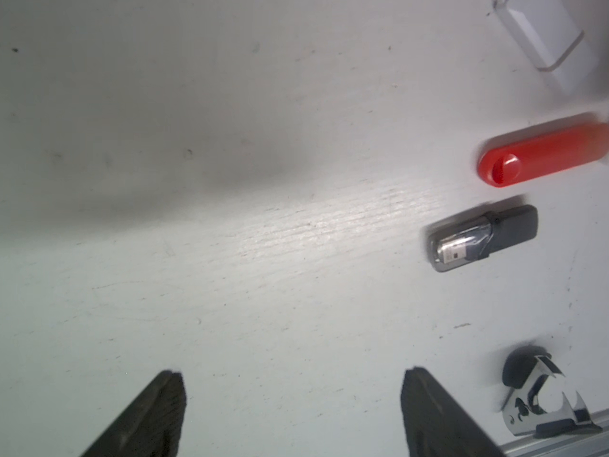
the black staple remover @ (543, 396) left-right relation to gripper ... right
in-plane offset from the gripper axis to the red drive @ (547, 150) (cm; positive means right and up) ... +11.2, +4.3
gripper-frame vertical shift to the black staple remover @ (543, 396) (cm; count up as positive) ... -9.3
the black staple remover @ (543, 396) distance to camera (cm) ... 18.9
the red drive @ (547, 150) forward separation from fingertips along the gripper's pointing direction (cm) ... 7.7
